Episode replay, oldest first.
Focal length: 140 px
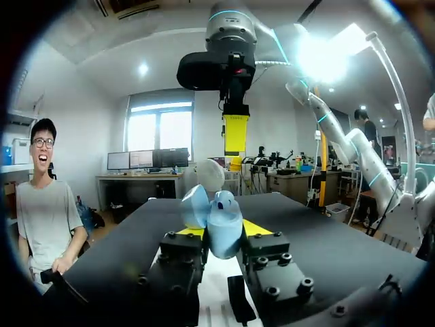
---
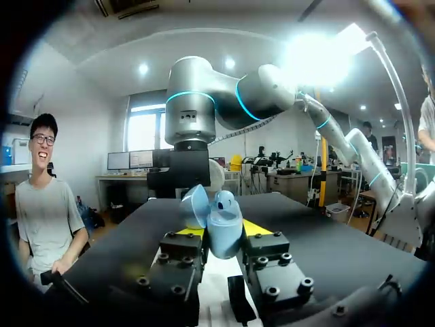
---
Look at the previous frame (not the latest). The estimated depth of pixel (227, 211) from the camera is 10 cm.
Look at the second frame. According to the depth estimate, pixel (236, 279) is 14 cm from the camera.
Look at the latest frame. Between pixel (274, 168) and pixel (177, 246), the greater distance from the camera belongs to pixel (274, 168).
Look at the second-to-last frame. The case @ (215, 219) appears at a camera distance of 9 cm.
